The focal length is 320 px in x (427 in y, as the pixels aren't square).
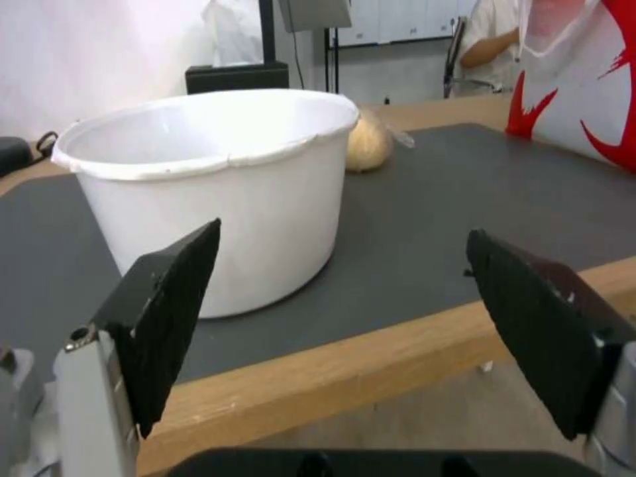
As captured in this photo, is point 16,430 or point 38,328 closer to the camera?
point 16,430

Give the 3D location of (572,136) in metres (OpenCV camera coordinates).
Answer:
(0.367, -0.112, 0.458)

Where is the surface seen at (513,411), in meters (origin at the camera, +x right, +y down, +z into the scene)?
(0.671, 0.441, 1.092)

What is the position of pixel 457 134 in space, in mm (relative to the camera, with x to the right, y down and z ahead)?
(254, -144, 581)

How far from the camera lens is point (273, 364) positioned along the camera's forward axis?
19.9cm

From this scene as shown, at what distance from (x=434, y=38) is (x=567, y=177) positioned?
330.0 centimetres

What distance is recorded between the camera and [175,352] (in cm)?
9.5

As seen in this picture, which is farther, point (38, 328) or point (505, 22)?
point (505, 22)

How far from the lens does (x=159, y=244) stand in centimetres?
19.3

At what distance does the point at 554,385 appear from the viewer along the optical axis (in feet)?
0.278

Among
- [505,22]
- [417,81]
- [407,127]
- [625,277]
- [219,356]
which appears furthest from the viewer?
[417,81]

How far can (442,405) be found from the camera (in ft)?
3.693

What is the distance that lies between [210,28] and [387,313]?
60.2cm

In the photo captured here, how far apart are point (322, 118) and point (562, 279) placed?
0.854 feet

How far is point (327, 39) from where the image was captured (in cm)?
253.9

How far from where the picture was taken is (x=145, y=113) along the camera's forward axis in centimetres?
31.6

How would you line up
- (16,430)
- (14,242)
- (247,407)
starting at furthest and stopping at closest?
(14,242) > (247,407) > (16,430)

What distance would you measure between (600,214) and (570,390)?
0.338 metres

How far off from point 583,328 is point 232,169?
6.06 inches

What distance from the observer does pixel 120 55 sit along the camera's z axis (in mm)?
684

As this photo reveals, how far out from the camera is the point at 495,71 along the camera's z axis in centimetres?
200.4

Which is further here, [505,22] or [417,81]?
[417,81]

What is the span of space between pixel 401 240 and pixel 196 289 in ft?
0.749
